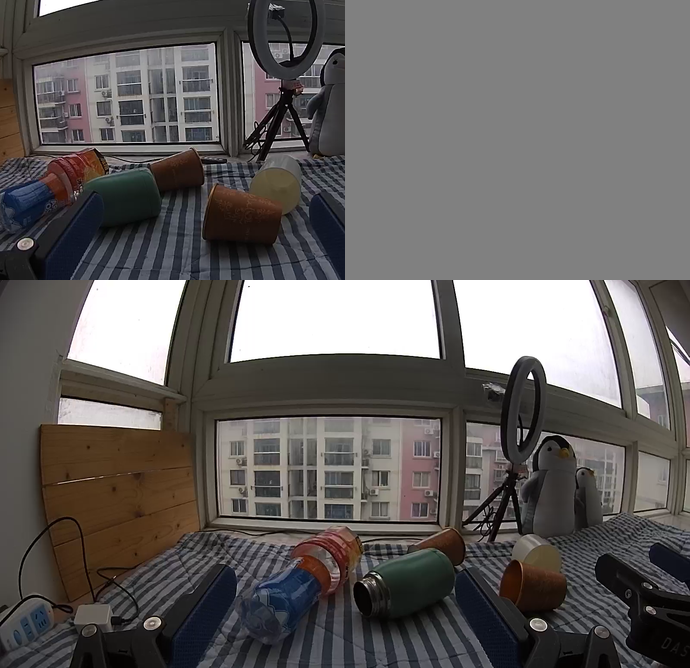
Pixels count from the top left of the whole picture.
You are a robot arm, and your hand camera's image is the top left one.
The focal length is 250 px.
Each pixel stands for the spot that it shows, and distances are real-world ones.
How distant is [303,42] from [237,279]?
559 mm

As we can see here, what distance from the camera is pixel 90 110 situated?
2.482 ft

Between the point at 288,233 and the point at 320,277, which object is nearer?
the point at 320,277

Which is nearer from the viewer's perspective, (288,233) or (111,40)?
(288,233)

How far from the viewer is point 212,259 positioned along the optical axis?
0.820 feet

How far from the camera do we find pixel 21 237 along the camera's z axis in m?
0.291

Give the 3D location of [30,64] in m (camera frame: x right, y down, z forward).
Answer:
(-0.503, -0.247, 0.722)

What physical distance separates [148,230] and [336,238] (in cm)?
28.0

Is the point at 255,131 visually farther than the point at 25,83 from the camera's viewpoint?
No

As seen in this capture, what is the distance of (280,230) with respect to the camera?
0.282 m

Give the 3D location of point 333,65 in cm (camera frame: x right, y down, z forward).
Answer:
(39.8, -18.2, 49.8)

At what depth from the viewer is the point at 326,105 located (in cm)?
52.3

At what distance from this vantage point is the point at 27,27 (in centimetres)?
66.0

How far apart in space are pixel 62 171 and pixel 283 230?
0.343 m

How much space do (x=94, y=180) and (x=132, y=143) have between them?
1.398 ft

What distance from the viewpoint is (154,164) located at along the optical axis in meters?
0.429

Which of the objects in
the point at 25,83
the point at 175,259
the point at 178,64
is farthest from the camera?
the point at 25,83

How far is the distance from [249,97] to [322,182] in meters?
0.332

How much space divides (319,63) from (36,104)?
93.9 cm

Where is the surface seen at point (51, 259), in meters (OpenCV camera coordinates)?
(-0.042, 0.041, 0.070)

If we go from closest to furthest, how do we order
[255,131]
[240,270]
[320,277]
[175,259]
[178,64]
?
[320,277] < [240,270] < [175,259] < [255,131] < [178,64]

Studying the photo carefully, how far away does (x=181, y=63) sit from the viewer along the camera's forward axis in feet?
2.198

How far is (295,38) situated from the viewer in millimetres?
522
